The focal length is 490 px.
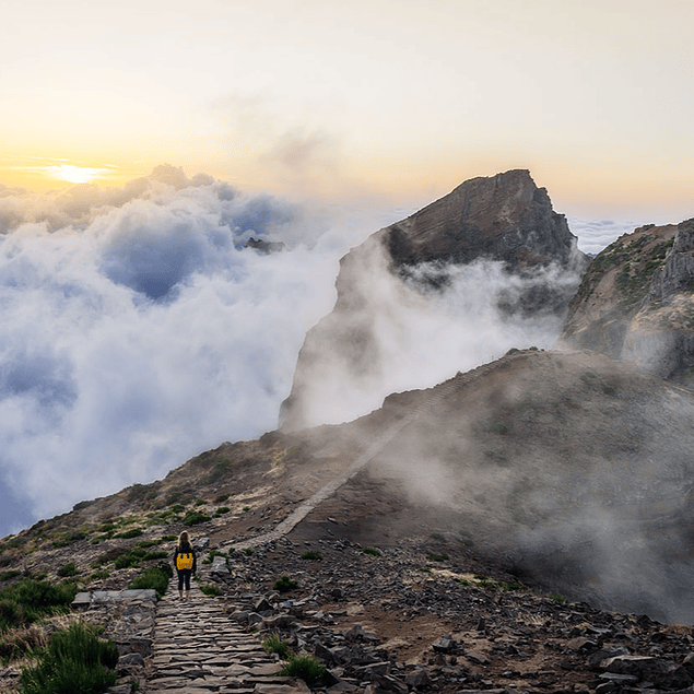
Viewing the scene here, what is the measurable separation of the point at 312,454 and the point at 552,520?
19.9 meters

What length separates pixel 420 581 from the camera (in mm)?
19578

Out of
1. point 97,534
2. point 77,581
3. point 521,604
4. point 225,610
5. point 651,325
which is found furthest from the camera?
point 651,325

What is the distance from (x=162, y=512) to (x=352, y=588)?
25.2m

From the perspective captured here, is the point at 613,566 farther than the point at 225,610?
Yes

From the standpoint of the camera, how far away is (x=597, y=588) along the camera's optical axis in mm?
28672

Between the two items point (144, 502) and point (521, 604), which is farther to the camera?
point (144, 502)

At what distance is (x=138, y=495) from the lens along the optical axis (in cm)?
4494

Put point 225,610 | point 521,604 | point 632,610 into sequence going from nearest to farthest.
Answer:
1. point 225,610
2. point 521,604
3. point 632,610

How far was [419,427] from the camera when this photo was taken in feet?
141

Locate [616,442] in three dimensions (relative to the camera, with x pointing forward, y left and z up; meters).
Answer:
(39.94, -22.07, -7.77)

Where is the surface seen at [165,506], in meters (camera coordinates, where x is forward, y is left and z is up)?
(39.81, 14.79, -13.00)

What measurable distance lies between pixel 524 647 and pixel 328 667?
4.65 metres

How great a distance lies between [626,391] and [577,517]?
1624 cm

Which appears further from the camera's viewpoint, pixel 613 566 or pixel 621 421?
pixel 621 421

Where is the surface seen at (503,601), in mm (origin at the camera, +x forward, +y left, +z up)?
(17375, -5559, -9057)

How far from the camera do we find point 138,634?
9586 millimetres

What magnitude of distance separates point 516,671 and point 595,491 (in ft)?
102

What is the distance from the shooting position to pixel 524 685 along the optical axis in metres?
8.41

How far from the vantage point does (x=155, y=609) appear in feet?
42.4

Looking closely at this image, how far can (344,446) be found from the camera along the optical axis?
142 feet

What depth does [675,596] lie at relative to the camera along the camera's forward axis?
28.7 metres

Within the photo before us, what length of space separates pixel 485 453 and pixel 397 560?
17.2m
